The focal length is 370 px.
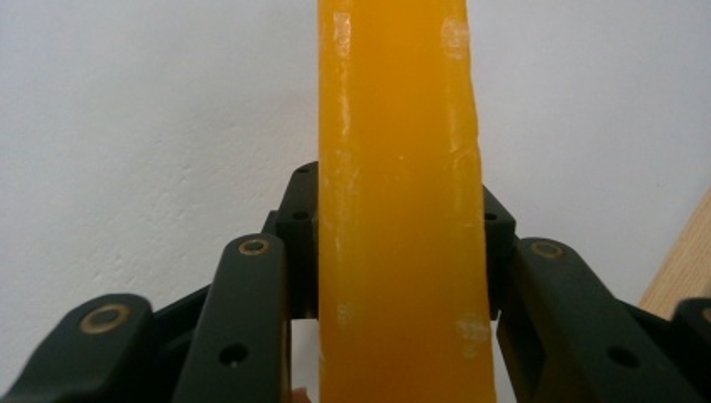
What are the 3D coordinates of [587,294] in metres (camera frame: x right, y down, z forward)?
(0.041, 0.016, 0.064)

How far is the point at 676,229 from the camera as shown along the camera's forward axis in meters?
0.138

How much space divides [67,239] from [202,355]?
119mm

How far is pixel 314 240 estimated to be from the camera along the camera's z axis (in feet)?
0.271

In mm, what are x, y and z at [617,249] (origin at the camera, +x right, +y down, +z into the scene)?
(99, 18, 137)

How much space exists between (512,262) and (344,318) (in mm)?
38

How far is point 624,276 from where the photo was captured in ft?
0.443

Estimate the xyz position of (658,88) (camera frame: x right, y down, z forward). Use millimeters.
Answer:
(123, -46, 146)

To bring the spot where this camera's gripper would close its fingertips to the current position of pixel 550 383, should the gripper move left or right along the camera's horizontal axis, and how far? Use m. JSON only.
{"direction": "right", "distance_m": 0.026}

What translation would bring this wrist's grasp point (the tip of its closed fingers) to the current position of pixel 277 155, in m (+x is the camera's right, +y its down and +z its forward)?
(-0.035, -0.013, 0.034)

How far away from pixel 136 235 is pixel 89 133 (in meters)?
0.046

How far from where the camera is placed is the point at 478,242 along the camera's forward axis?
0.232 ft

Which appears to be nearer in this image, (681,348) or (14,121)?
(681,348)

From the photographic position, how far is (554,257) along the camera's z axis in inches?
2.92

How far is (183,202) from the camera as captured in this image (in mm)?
138

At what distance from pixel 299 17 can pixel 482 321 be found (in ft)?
0.449

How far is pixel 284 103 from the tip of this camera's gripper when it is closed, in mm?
61

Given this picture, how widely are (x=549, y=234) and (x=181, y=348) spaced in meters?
0.127

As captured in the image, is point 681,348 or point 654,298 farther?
point 654,298

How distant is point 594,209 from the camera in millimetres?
139

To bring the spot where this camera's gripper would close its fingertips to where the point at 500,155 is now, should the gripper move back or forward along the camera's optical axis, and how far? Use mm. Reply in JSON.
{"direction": "forward", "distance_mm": 34}

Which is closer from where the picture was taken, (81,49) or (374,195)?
(374,195)

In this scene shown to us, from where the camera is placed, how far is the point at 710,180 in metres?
0.141

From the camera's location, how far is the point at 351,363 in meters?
0.066

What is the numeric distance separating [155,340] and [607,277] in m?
0.148
